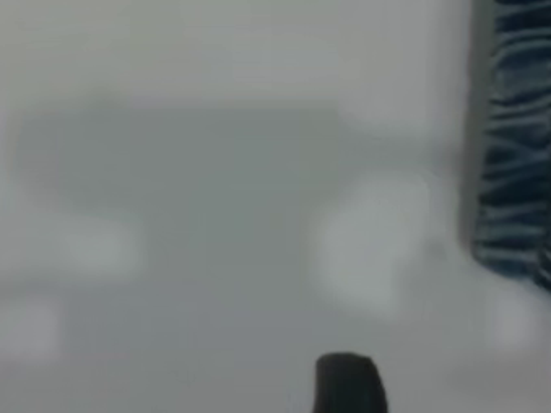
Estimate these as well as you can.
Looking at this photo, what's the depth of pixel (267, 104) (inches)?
The camera is 10.4 inches from pixel (267, 104).
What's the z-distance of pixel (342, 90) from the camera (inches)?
Around 10.5 inches.
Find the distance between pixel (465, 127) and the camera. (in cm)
The depth is 26.9 centimetres.
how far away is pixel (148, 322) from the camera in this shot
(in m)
Roughly 0.257 metres.
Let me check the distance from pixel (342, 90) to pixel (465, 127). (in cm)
I get 3.5 centimetres.
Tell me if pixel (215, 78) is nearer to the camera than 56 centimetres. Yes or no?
yes
